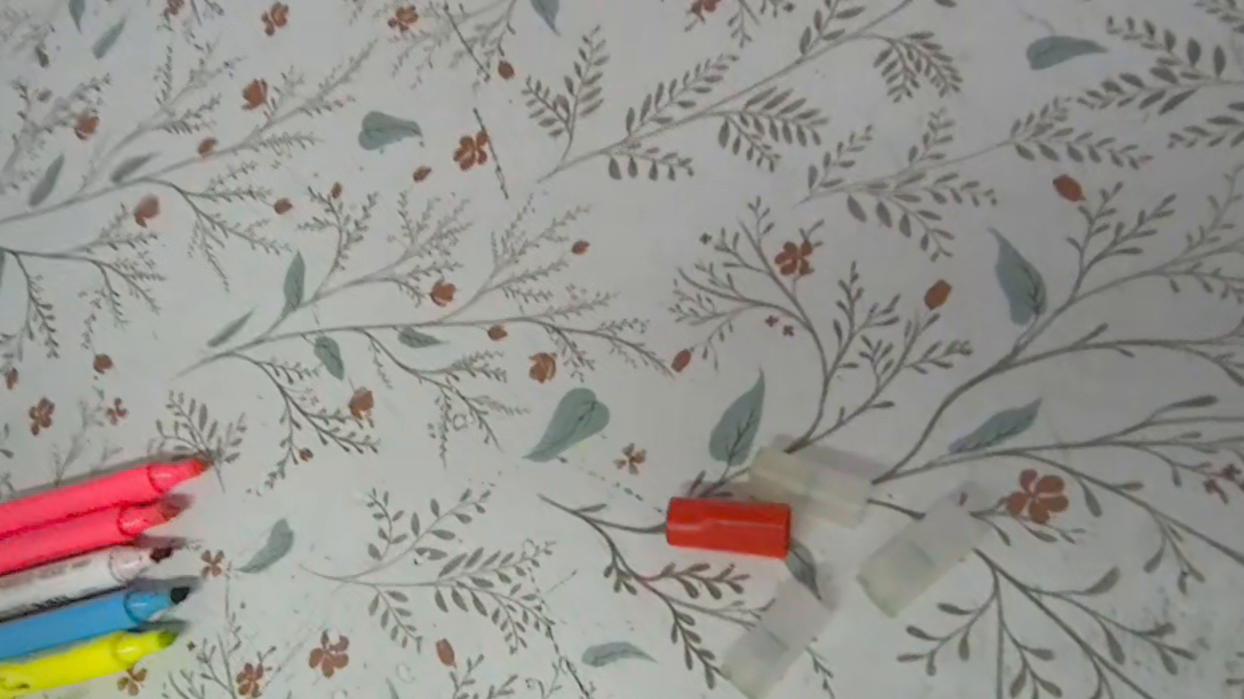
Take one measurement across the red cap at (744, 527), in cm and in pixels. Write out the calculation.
Real span ≈ 3.9 cm
Opposite edges: (666, 518), (790, 533)
Span in pixels = √((790 − 666)² + (533 − 518)²) = 125 px
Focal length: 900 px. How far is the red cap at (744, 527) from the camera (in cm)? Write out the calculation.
Depth = focal length × real span / span in pixels = 900 × 3.9 / 125 = 28.1 cm
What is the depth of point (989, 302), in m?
0.288
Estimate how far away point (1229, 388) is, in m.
0.258
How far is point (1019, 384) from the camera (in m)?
0.278
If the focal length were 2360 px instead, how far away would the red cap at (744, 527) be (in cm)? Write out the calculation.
Depth = focal length × real span / span in pixels = 2360 × 3.9 / 125 = 73.6 cm
